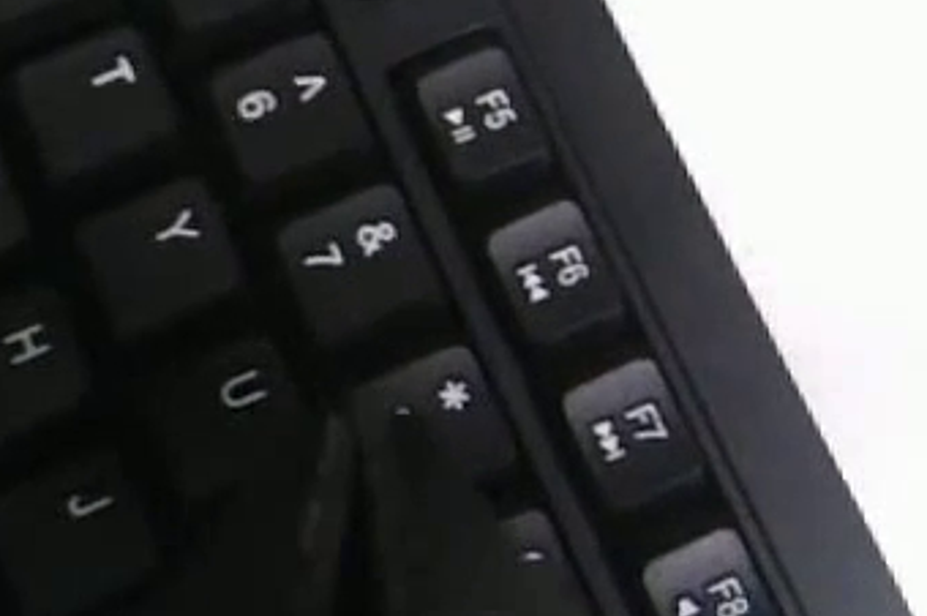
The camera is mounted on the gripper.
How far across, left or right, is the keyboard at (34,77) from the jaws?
3.4 centimeters to the left
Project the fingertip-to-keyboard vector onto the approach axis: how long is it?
4.1 centimeters
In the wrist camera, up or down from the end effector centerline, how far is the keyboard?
3.6 centimeters up
